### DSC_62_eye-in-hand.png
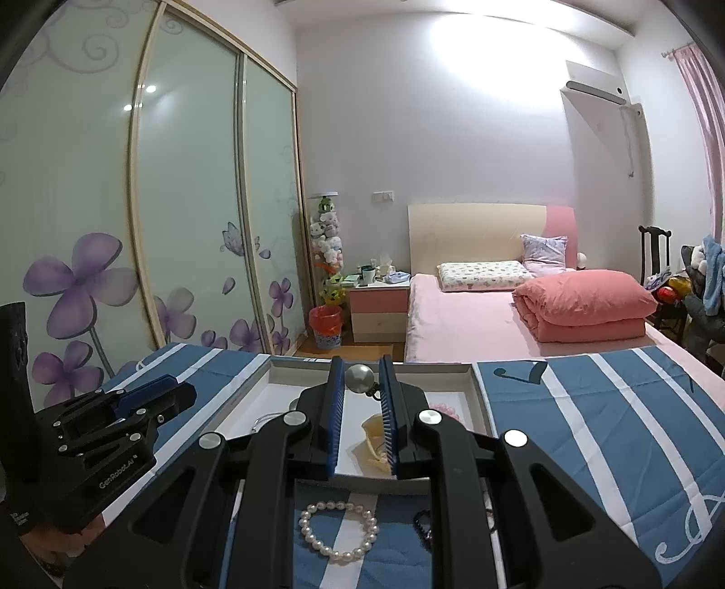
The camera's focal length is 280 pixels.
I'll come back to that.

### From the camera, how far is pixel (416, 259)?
216 cm

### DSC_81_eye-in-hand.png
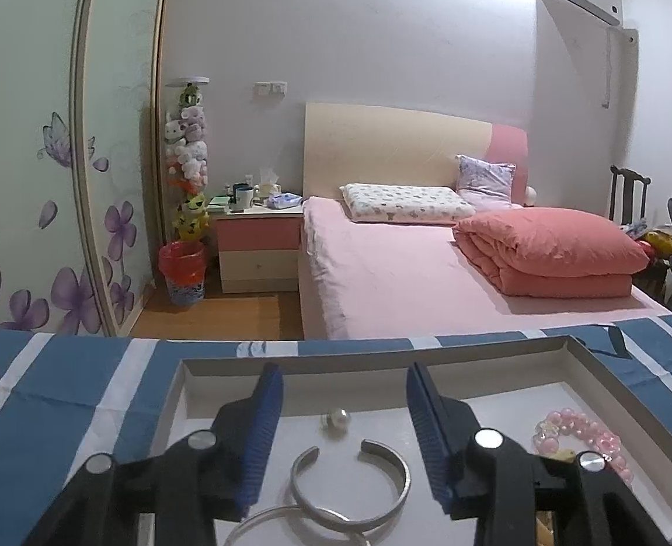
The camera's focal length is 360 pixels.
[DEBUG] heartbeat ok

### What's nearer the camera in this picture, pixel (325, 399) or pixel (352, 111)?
pixel (325, 399)

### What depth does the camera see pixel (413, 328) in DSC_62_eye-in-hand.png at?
133 cm

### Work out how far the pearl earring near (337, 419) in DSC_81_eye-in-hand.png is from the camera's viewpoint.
22 cm

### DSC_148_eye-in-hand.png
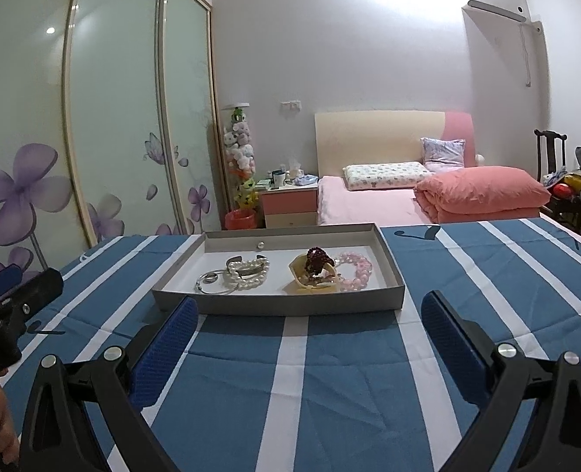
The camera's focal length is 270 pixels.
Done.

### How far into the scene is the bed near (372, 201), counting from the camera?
160 cm

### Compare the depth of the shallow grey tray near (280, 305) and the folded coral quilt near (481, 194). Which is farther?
the folded coral quilt

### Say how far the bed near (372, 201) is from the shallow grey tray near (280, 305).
143 cm

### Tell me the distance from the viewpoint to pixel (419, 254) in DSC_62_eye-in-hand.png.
214 cm

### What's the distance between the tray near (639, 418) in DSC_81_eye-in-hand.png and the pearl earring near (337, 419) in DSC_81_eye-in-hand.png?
23 cm

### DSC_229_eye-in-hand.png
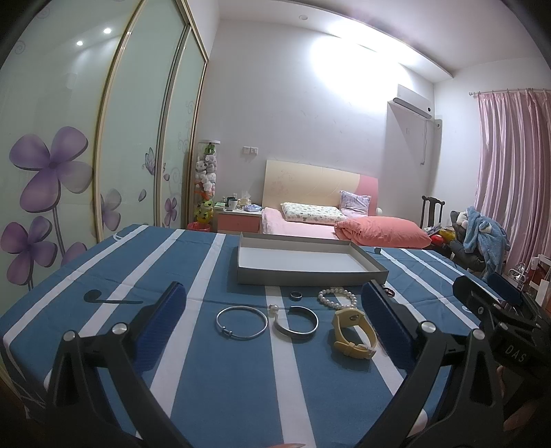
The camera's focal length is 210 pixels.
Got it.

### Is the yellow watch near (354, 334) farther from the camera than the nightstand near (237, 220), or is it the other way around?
the nightstand

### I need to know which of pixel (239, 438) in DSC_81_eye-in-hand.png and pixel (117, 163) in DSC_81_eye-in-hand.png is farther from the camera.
pixel (117, 163) in DSC_81_eye-in-hand.png

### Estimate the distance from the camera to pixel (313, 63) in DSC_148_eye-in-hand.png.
195 cm

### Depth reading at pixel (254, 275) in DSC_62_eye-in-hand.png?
159 cm

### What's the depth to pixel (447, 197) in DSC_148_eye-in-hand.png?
107 cm

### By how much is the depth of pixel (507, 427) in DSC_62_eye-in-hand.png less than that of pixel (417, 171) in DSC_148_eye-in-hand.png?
152 cm

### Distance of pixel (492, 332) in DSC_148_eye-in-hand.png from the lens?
22 cm

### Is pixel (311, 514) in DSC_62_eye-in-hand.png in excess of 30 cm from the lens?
nope

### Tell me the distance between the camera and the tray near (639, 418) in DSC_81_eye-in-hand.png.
18 cm

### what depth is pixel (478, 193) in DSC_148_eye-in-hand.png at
102 cm

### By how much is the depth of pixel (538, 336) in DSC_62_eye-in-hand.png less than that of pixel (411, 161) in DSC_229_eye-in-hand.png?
150 cm

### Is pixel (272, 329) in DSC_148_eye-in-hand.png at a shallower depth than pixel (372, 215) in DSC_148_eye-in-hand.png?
yep

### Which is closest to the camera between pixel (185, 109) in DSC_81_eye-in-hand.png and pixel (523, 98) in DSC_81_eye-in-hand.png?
pixel (185, 109) in DSC_81_eye-in-hand.png

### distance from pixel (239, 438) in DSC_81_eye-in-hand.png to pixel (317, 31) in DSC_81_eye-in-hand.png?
216 cm

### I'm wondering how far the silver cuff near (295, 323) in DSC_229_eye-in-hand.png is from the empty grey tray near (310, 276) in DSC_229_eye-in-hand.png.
11 cm

